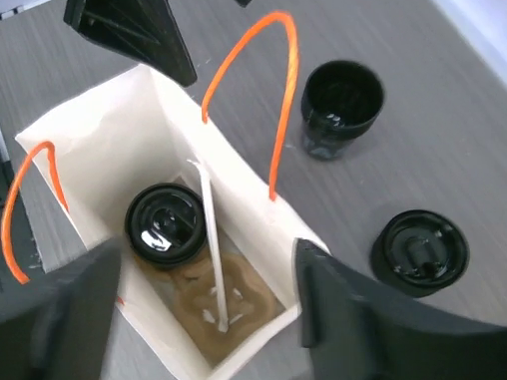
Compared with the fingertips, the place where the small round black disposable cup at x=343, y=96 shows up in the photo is higher.
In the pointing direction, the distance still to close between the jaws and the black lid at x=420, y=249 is 15.6 centimeters.
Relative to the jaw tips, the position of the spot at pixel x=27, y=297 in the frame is lower.
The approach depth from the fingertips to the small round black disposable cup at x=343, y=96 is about 33.4 centimeters.
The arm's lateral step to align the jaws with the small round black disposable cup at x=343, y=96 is 16.3 centimeters right.
